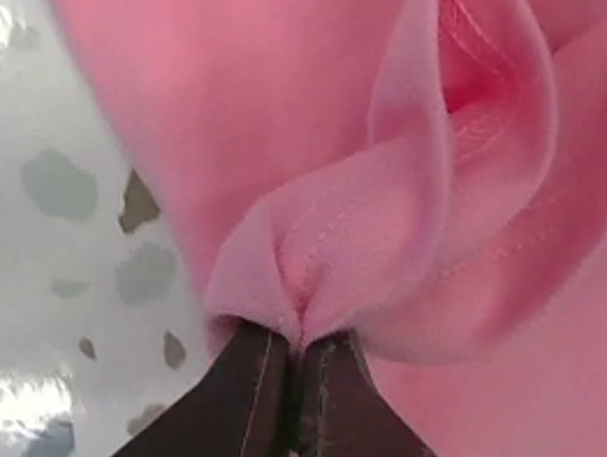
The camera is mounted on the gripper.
What's the depth of the pinched pink cloth at x=383, y=242 in this frame, in m? Answer in JSON. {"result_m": 0.140}
What's the depth of the spot at pixel x=302, y=451 in this frame, in m? Answer in JSON. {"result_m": 0.090}
What's the depth of the spot at pixel x=98, y=414 in this frame, in m? Answer in JSON. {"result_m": 0.218}
What's the depth of the spot at pixel x=184, y=446 in this frame, in m? Answer in JSON. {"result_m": 0.091}
What's the depth of the spot at pixel x=598, y=453 in this frame, in m? Answer in JSON. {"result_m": 0.224}
What's the depth of the spot at pixel x=179, y=230 in this frame, in m? Answer in JSON. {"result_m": 0.211}
Find the distance between the spot at pixel x=96, y=428 and the camera. Use m. Answer in JSON. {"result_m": 0.219}
